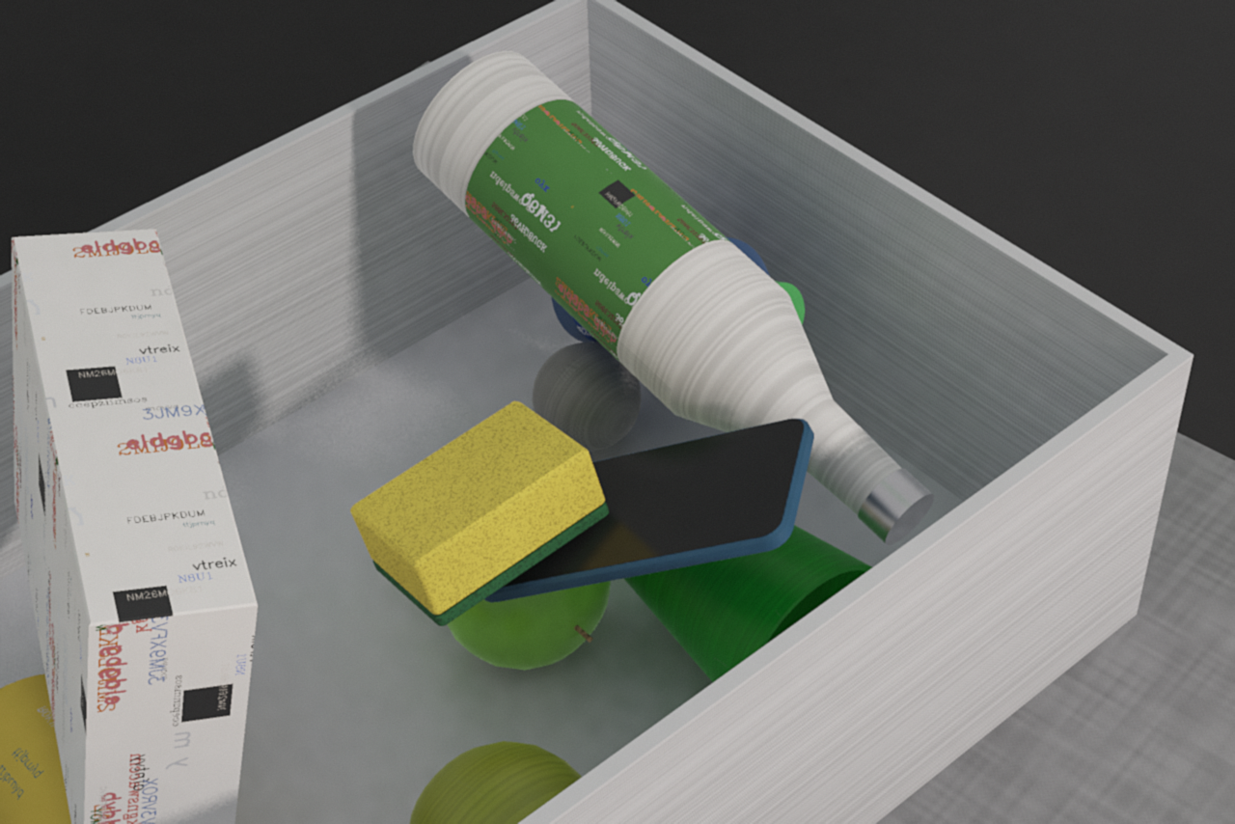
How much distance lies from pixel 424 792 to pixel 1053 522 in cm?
28.9

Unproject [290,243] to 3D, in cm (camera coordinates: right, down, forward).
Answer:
(-16.5, -8.5, 107.7)

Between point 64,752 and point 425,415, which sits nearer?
point 64,752

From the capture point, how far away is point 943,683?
3.010 ft

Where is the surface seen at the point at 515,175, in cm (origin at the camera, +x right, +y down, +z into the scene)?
(-4.7, -11.0, 99.1)

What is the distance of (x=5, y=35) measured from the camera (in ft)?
8.470

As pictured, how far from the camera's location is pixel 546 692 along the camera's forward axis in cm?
100.3

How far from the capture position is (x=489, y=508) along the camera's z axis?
2.921 feet

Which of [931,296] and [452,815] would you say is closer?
[452,815]

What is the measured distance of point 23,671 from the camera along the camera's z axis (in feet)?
3.346

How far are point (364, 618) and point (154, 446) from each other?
25.7 centimetres

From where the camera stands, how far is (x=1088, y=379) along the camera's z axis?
0.964 meters

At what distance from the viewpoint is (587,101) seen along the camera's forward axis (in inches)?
46.23

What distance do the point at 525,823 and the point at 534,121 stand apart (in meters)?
0.376

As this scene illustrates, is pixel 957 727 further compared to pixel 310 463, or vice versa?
pixel 310 463

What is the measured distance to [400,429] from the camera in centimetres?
113.3

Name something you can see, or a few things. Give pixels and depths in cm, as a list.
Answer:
- sponge [480,511]: 89.0 cm
- bottle [646,274]: 95.7 cm

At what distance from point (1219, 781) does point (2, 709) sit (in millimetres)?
539
